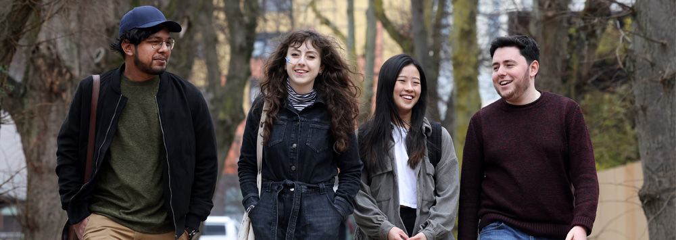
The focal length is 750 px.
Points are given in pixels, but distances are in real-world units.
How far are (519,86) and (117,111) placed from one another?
259 cm

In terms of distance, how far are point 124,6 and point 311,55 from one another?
643 cm

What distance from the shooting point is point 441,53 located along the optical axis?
2389cm

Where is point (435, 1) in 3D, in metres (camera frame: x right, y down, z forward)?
(2.85, -3.47, 21.89)

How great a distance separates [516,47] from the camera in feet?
16.1

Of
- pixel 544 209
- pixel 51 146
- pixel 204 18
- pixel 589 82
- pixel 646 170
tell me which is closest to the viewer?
pixel 544 209

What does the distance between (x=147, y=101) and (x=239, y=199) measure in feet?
107

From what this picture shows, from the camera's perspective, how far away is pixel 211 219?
92.5ft

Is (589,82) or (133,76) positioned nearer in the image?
(133,76)

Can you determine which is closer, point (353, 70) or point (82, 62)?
point (353, 70)

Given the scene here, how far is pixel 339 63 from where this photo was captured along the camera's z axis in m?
5.14

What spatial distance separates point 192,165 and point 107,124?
1.98 feet

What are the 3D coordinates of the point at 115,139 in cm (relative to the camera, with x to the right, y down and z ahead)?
(-142, 13, 479)

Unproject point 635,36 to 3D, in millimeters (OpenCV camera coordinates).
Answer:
(3065, -856, 7734)

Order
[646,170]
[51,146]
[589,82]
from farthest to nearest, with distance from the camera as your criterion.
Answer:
[589,82]
[51,146]
[646,170]

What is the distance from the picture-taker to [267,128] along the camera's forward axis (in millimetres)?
4785

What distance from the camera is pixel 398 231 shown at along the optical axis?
4.86 m

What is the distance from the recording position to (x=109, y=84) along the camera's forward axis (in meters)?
4.86

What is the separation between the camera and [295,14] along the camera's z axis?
24578 mm

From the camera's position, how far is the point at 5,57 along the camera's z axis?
696cm

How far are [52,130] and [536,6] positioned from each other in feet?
23.4

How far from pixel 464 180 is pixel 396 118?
66 cm

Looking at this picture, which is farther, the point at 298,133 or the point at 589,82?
the point at 589,82
